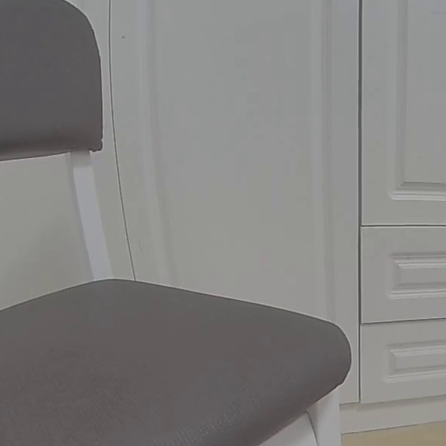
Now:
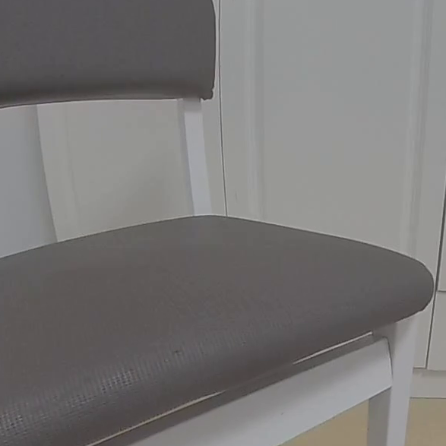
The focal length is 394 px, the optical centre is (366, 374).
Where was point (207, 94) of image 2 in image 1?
[96, 146]
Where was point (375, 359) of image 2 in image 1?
[301, 437]
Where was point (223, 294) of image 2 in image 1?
[110, 404]
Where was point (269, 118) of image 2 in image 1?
[168, 163]
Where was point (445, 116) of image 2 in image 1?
[351, 146]
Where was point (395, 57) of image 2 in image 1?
[295, 88]
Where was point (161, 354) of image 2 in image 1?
out of view
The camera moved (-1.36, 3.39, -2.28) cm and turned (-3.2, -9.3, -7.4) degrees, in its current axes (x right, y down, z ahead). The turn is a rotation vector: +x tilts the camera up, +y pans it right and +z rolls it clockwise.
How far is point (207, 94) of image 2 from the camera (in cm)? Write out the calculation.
Same point in image 1: (96, 146)
Lens distortion: too large to triangulate
Estimated depth ≈ 41.7 cm
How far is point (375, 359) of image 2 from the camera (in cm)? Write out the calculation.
Same point in image 1: (301, 437)
Lens distortion: small
Without the rotation = (301, 437) rotated by (3.2, 9.3, 7.4) degrees = (360, 409)
Disparity in y = 409 - 359 = 50 px
Pixels from centre = 409 - 374 = 35 px
Depth = (focal length * move down - pixels from centre * move ahead) / disparity = (394 * 3.39 - 35 * (-2.28)) / 50 = (1335.66 - (-79.8)) / 50 = 1415.46 / 50 = 28.3 cm
